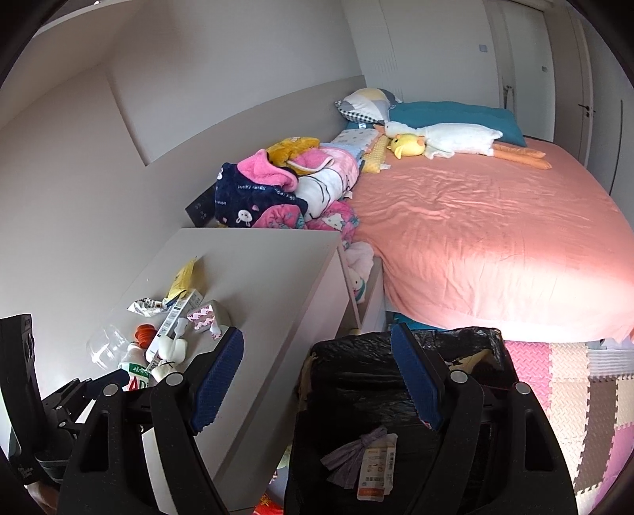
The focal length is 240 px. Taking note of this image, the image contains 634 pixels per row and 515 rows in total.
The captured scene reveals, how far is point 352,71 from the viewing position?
176.6 centimetres

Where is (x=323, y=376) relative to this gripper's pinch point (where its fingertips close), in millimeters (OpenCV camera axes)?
(10, 153, 261)

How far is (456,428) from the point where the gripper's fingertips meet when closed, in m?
0.089

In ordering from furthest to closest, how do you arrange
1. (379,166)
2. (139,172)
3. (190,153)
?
(379,166) → (190,153) → (139,172)

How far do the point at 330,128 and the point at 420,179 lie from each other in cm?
77.6

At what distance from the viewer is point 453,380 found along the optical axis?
0.227ft

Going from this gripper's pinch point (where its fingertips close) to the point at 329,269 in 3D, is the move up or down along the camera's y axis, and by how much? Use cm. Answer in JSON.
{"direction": "up", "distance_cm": 3.1}

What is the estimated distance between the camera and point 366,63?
192.8 centimetres

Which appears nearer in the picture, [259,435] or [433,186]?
[259,435]

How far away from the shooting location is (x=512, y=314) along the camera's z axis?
67.8cm

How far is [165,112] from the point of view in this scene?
491 mm

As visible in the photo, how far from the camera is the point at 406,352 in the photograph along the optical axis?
0.306 ft

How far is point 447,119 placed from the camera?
4.046 ft

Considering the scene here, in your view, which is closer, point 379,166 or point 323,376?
point 323,376

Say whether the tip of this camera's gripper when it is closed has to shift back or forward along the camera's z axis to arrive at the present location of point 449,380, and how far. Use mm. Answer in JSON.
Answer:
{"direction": "back", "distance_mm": 60}

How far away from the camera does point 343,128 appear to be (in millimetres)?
1643

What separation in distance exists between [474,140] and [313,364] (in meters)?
1.448

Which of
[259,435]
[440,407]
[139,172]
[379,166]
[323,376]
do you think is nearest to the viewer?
[440,407]

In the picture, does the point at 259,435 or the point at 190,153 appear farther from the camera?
the point at 190,153

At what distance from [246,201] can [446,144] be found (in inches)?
47.01

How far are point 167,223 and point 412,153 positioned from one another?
4.095 feet

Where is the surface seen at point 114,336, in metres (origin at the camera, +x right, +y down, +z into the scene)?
(-0.441, 0.153, 0.374)

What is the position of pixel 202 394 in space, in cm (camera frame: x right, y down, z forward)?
(-4.0, 4.4, 6.9)

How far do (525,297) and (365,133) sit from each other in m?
1.303

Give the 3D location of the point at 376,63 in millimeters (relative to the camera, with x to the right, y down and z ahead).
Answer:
(637, -2200, 1899)

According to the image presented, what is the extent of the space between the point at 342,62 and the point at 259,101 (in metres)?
1.362

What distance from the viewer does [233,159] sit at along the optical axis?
782 mm
